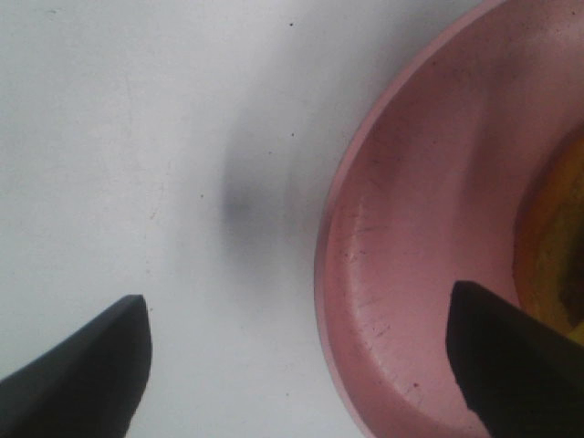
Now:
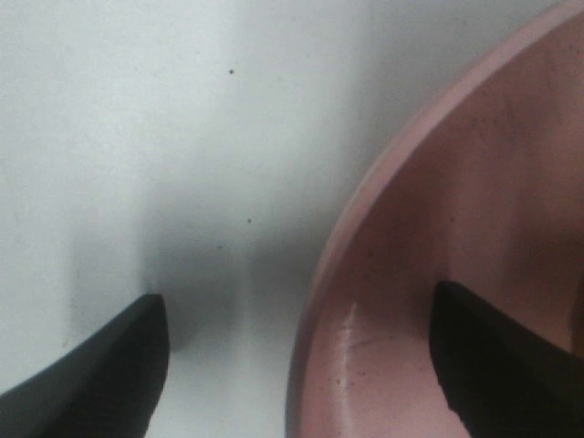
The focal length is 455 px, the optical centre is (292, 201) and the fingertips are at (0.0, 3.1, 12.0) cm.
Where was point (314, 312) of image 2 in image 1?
[331, 208]
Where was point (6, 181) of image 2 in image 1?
[128, 90]
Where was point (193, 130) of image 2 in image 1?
[260, 66]
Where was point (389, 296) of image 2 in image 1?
[386, 194]
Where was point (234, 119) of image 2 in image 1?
[289, 58]
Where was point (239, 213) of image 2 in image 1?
[286, 129]
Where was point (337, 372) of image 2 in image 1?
[346, 248]
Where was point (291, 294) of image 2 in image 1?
[317, 191]
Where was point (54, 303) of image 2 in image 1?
[149, 185]
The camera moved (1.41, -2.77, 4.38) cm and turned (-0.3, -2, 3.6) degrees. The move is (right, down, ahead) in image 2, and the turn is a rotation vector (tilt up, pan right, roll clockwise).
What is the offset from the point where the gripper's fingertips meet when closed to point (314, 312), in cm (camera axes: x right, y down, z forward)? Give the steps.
Same point in image 1: (331, 208)
Lens distortion: small
Without the rotation = (331, 208) rotated by (0.3, 2, -3.6) degrees = (347, 203)
Shift in y = 203 - 312 = -109 px
Pixels from centre = 203 - 201 = 2 px
Depth = (focal length * move down - pixels from centre * move ahead) / shift = (455 * (-2.77) - 2 * 4.38) / (-109) = (-1260.35 - 8.76) / (-109) = -1269.11 / (-109) = 11.6 cm
Right of the camera = (x - centre x) * depth / focal length = (314 - 292) * 11.6 / 455 = 0.6 cm
Down from the camera = (y - centre y) * depth / focal length = (312 - 201) * 11.6 / 455 = 2.8 cm
From the fingertips = (right, down, depth) - fingertips = (0.6, 2.8, 11.6) - (0.0, 3.1, 12.0) = (0.6, -0.3, -0.4) cm
Would closing now pinch that exact spot? yes
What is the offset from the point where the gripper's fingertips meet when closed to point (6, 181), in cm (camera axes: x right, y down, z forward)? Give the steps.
Same point in image 1: (128, 90)
Lens distortion: small
Without the rotation = (128, 90) rotated by (0.3, 2, -3.6) degrees = (139, 99)
Shift in x = 139 - 6 = 133 px
Pixels from centre = 139 - 292 = -153 px
Depth = (focal length * move right - pixels from centre * move ahead) / shift = (455 * 1.41 - (-153) * 4.38) / 133 = (641.55 - (-670.14)) / 133 = 1311.69 / 133 = 9.9 cm
Right of the camera = (x - centre x) * depth / focal length = (6 - 292) * 9.9 / 455 = -6.2 cm
Down from the camera = (y - centre y) * depth / focal length = (181 - 201) * 9.9 / 455 = -0.4 cm
From the fingertips = (right, down, depth) - fingertips = (-6.2, -0.4, 9.9) - (0.0, 3.1, 12.0) = (-6.2, -3.5, -2.1) cm
Would closing now pinch that exact spot? no
